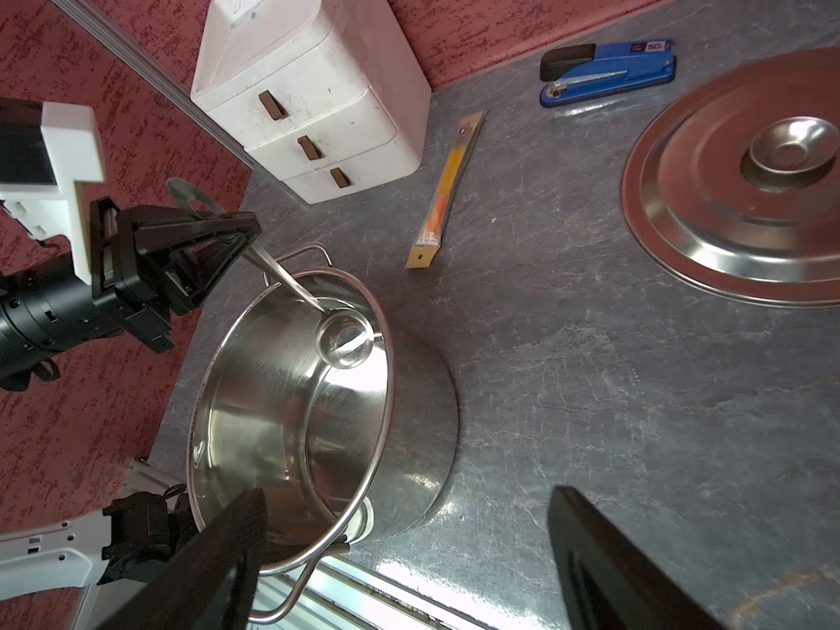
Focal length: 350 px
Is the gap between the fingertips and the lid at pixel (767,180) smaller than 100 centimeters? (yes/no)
Yes
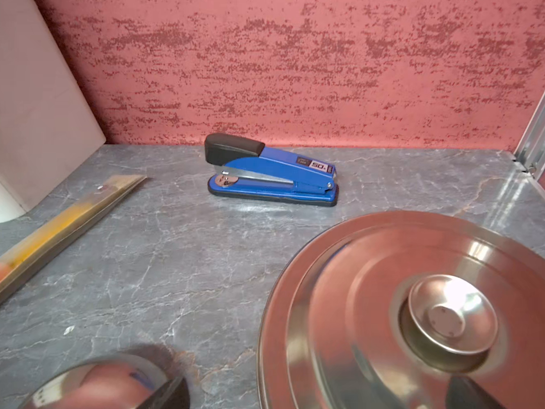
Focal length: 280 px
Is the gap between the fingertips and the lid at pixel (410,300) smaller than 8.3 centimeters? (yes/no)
No
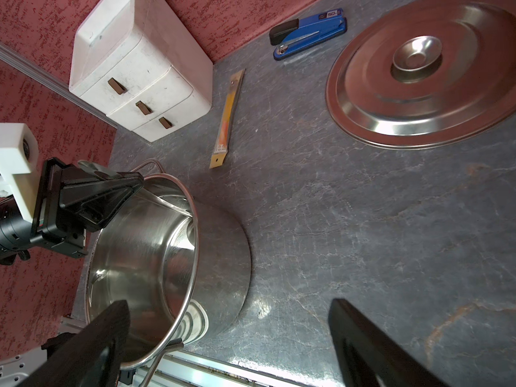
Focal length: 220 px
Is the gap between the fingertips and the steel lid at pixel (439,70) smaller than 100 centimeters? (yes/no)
Yes
